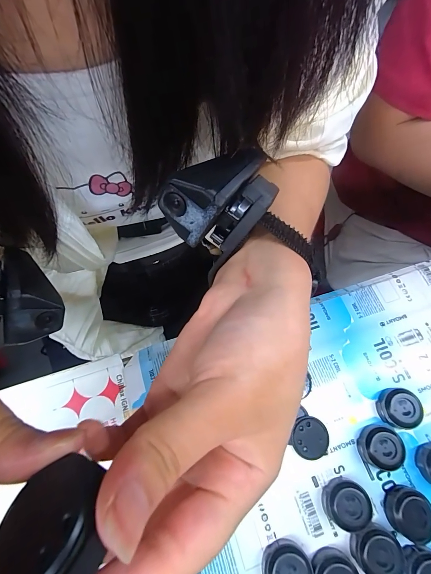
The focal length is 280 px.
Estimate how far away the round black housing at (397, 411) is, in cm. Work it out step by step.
Edges: (376, 408), (423, 408)
Physical size ≈ 3.7 cm
Apparent size = 423 - 376 = 47 px
Distance from the camera = focal length × physical size / apparent size = 280 × 3.7 / 47 = 22.0 cm
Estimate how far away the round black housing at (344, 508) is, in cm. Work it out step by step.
Edges: (347, 479), (347, 531)
Physical size ≈ 3.7 cm
Apparent size = 531 - 479 = 52 px
Distance from the camera = focal length × physical size / apparent size = 280 × 3.7 / 52 = 19.9 cm
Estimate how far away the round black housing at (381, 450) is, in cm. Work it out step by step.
Edges: (357, 447), (405, 448)
Physical size ≈ 3.6 cm
Apparent size = √((405 - 357)² + (448 - 447)²) = 48 px
Distance from the camera = focal length × physical size / apparent size = 280 × 3.6 / 48 = 21.0 cm
